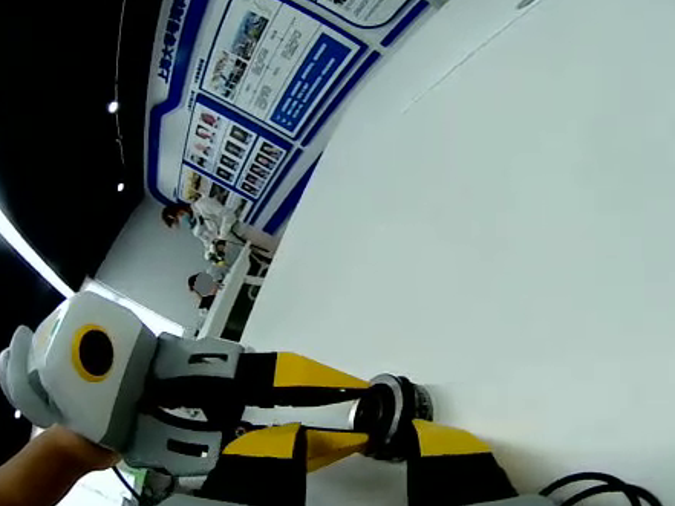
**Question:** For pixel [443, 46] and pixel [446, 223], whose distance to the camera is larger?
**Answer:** Pixel [443, 46]

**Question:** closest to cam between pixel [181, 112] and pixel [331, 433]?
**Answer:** Pixel [331, 433]

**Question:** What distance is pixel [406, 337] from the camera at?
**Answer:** About 7.0 inches

